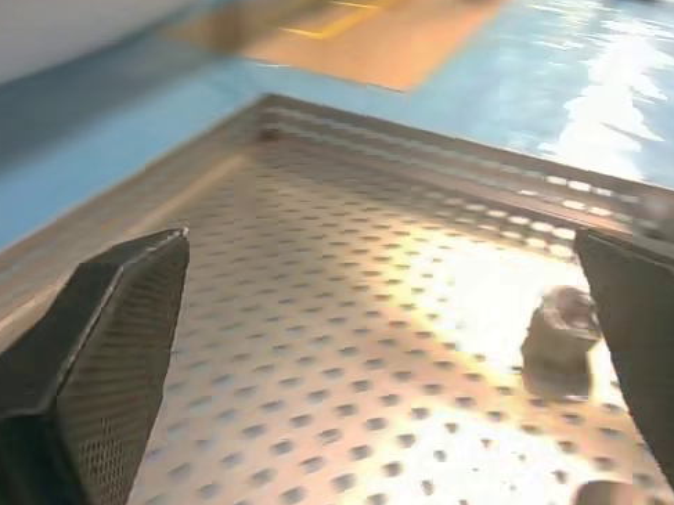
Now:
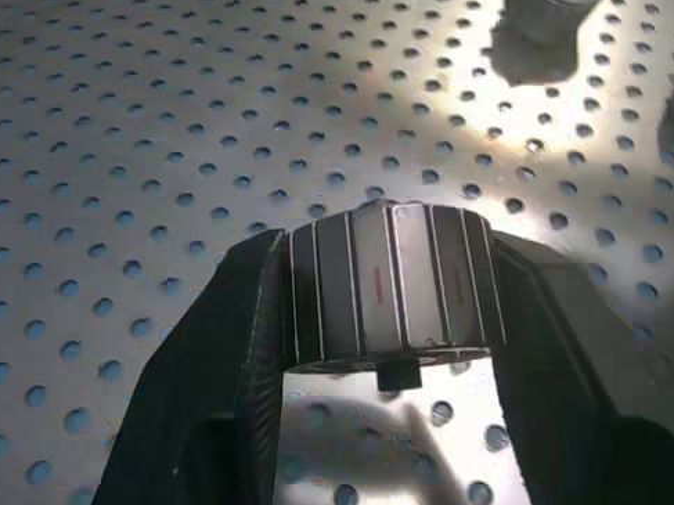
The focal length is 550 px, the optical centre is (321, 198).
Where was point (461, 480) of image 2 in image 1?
out of view
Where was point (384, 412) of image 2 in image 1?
out of view
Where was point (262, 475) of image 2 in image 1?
on the gripper
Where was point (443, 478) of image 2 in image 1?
out of view
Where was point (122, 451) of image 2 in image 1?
on the gripper
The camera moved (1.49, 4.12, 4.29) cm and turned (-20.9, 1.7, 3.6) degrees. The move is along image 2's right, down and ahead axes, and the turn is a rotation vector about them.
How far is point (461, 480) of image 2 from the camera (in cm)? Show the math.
Same point in image 1: out of view, so can't triangulate
Depth by eye ≈ 14.3 cm
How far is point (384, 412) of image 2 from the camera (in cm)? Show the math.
Same point in image 1: out of view, so can't triangulate
Depth by eye ≈ 15.4 cm
